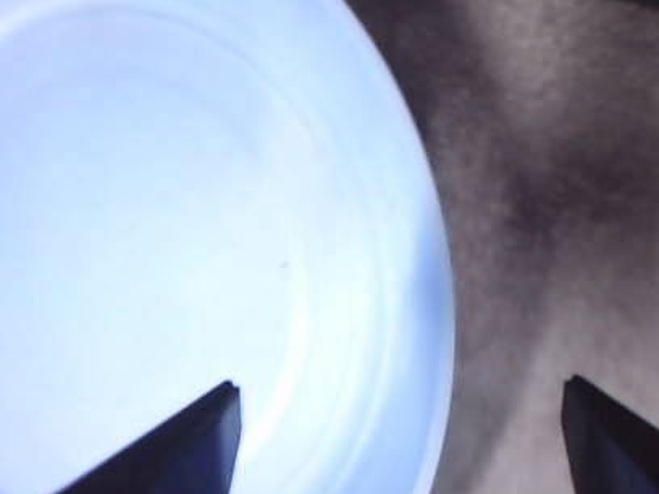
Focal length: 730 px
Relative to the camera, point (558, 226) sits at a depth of 15.2 centimeters.
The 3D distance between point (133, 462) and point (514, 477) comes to 9.5 centimeters.
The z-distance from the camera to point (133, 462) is 9.5 centimeters.
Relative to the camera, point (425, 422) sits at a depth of 15.2 centimeters.
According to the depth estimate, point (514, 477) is 16.0 centimeters from the camera.
